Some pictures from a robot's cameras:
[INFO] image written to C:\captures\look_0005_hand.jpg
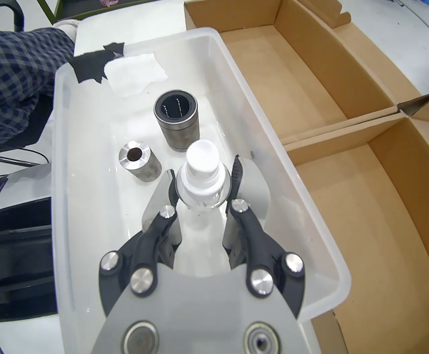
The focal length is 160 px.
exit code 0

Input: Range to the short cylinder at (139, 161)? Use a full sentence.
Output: The distance from the camera to the short cylinder at (139, 161) is 18.3 cm.
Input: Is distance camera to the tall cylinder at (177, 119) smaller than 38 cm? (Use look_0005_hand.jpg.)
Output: Yep.
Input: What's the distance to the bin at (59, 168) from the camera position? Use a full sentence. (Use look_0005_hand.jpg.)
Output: As far as I can tell, the bin at (59, 168) is 13.7 cm from the camera.
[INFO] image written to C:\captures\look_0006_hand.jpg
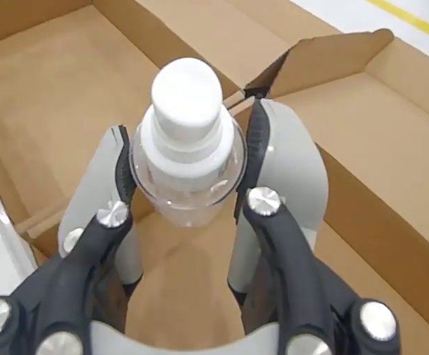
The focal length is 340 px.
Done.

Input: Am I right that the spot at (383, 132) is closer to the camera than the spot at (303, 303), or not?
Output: Nope.
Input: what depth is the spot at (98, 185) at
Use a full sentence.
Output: The z-distance from the camera to the spot at (98, 185) is 10.0 cm.
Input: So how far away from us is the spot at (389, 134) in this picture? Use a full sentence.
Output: The range from the camera to the spot at (389, 134) is 31.1 cm.
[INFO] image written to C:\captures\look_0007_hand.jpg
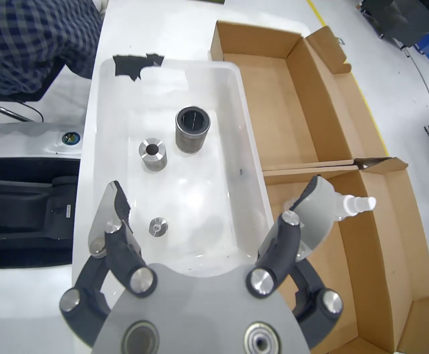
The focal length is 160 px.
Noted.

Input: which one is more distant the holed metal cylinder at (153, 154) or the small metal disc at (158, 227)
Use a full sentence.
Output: Measured from the camera, the farther of the holed metal cylinder at (153, 154) and the small metal disc at (158, 227) is the holed metal cylinder.
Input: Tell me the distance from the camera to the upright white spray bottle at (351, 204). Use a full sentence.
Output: The estimated depth of the upright white spray bottle at (351, 204) from the camera is 18.1 cm.
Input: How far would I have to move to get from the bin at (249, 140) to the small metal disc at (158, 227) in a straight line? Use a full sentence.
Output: The segment joining the bin at (249, 140) and the small metal disc at (158, 227) has a length of 16.5 cm.
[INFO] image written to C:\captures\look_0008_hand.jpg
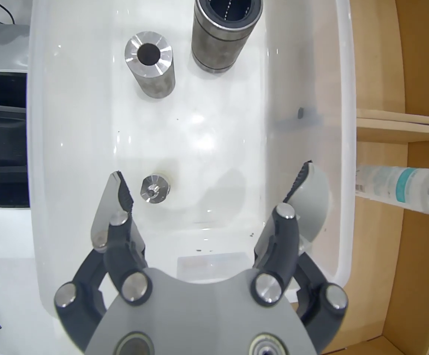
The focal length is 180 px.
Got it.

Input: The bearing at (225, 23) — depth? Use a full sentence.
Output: Measured from the camera, the bearing at (225, 23) is 11.7 cm away.
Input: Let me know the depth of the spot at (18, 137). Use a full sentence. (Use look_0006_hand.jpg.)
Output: The spot at (18, 137) sits 33.2 cm from the camera.
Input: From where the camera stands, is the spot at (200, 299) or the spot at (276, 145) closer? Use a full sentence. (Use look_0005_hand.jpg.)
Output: Of the spot at (200, 299) and the spot at (276, 145), the shallower in depth is the spot at (200, 299).
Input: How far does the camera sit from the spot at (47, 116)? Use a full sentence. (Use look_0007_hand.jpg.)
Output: The z-distance from the camera to the spot at (47, 116) is 80.6 cm.
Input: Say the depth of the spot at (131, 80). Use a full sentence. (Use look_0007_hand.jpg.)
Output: The depth of the spot at (131, 80) is 23.7 cm.
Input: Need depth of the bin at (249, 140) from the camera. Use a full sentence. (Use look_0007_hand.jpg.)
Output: The range from the camera to the bin at (249, 140) is 21.3 cm.
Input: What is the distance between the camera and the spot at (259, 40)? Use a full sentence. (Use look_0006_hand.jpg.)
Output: The distance from the camera to the spot at (259, 40) is 41.9 cm.
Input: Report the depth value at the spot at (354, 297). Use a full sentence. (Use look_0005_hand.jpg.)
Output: The estimated depth of the spot at (354, 297) from the camera is 17.0 cm.
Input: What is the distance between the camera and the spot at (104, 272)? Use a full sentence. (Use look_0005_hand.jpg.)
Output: In camera coordinates, the spot at (104, 272) has a depth of 6.4 cm.
